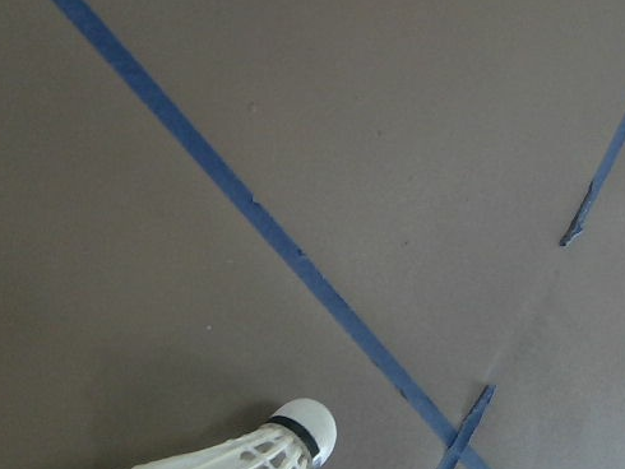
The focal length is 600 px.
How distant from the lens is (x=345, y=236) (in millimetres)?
278

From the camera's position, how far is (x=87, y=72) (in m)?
0.219

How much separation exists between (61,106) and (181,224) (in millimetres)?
61

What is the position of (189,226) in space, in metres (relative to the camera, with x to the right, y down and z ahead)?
(-0.049, -0.003, 0.236)

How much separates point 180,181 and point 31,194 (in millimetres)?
55

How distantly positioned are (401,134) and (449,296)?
0.087 metres

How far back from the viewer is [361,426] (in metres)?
0.274

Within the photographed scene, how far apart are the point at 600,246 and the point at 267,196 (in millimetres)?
242

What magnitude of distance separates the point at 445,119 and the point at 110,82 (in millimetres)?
176

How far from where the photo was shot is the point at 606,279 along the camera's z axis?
39.0cm

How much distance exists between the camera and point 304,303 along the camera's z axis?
26.3 cm

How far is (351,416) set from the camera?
0.891 ft

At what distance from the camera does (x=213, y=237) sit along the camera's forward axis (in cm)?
24.2

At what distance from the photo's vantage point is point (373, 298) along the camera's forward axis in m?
0.285

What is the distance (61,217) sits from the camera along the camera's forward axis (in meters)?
0.210

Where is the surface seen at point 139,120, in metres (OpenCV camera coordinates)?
(-0.066, -0.044, 0.229)

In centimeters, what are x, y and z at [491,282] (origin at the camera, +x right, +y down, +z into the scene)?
(9.8, 2.6, 33.1)

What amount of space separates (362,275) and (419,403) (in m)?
0.070
